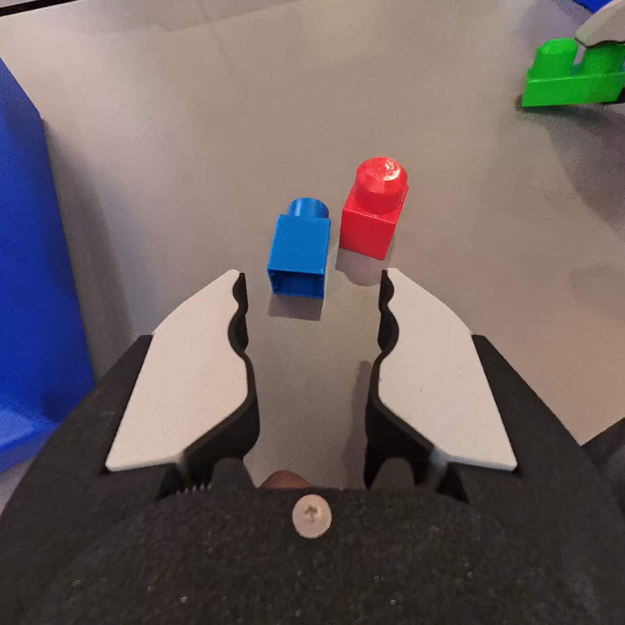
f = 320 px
[request] How far into the scene is point (442,551), counting from the camera?
[reply] 47 mm.
[request] Find the depth of point (370,317).
[reply] 192 mm.
[request] i need the depth for point (484,490)
[reply] 57 mm.
[request] ok so point (277,363) and point (330,80), which one is further away from the camera in this shot
[reply] Point (330,80).
[request] Work out how far point (577,57) is from the camera's viewpoint.
[reply] 289 mm.
[request] What distance separates point (484,490) from point (577,57)?
[reply] 425 mm.
